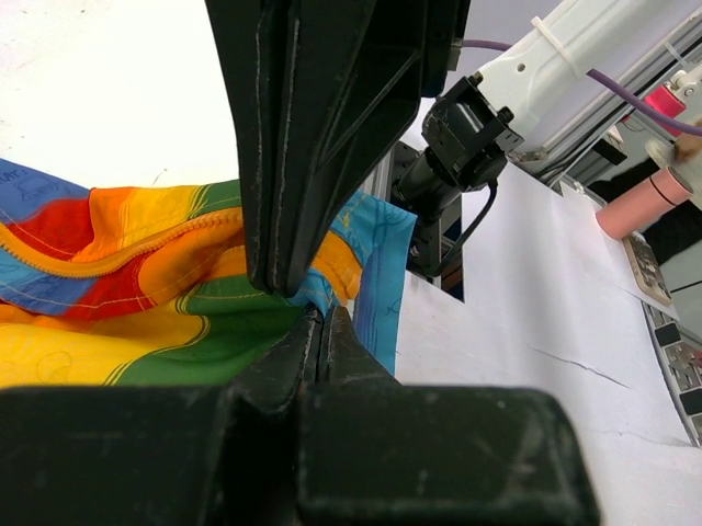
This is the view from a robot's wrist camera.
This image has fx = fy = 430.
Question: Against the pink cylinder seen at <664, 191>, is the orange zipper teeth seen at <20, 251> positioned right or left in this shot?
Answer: left

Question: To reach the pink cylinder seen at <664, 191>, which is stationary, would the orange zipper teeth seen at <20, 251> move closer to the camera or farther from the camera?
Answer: farther

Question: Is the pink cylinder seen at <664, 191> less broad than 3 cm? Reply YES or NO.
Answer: NO

